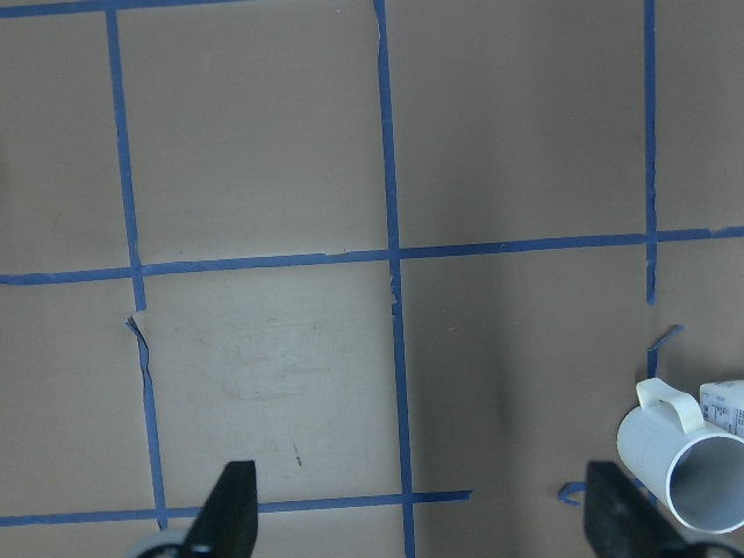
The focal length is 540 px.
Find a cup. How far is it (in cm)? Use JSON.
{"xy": [688, 477], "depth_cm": 49.4}
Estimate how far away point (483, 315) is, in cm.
51.0
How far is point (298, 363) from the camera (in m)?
0.514
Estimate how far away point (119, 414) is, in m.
0.517
